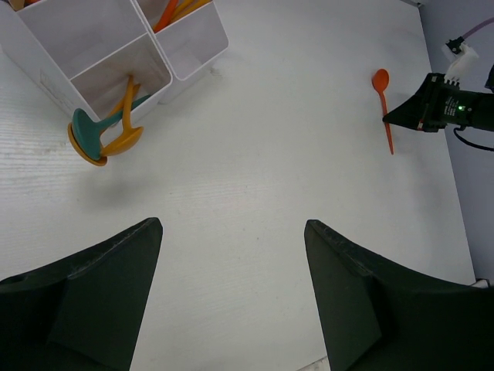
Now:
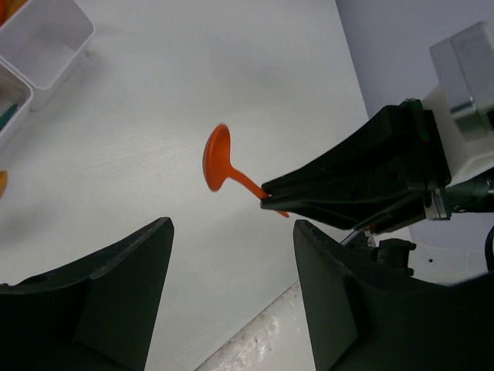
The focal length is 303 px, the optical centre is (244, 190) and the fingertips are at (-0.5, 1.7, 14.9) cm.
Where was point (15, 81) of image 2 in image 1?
[161, 70]
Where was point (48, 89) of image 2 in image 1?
[183, 81]
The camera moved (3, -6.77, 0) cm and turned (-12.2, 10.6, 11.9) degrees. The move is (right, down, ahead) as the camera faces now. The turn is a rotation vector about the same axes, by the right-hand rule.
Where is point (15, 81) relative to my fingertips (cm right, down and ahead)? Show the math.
In image 1: (161, 70)
Lens distortion: small
Corrected for the turn = (161, 70) rotated by (12.2, -10.6, -11.9) degrees = (46, 4)
Parallax in y = 4 - 81 = -77 px
Pixels from centre = 4 - 190 = -186 px
Depth = (focal length · move down - pixels from centre · move ahead) / parallax = (303 · (-6.77) - (-186) · 0) / (-77) = (-2051.31 - 0) / (-77) = -2051.31 / (-77) = 26.6 cm
Right of the camera ≈ -20.4 cm
Down from the camera ≈ -9.7 cm
From the fingertips = (right, down, depth) - fingertips = (-20.4, -9.7, 26.6) - (-0.5, 1.7, 14.9) = (-19.9, -11.4, 11.7) cm
If I closed now, would that point be between the fingertips? no
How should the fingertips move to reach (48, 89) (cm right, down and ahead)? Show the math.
In image 1: (183, 81)
Lens distortion: small
Corrected for the turn = (183, 81) rotated by (12.2, -10.6, -11.9) degrees = (78, 15)
Parallax in y = 15 - 89 = -74 px
Pixels from centre = 15 - 190 = -175 px
Depth = (focal length · move down - pixels from centre · move ahead) / parallax = (303 · (-6.77) - (-175) · 0) / (-74) = (-2051.31 - 0) / (-74) = -2051.31 / (-74) = 27.7 cm
Right of the camera ≈ -18.2 cm
Down from the camera ≈ -9.4 cm
From the fingertips = (right, down, depth) - fingertips = (-18.2, -9.4, 27.7) - (-0.5, 1.7, 14.9) = (-17.7, -11.1, 12.8) cm
If I closed now, would that point be between the fingertips? no
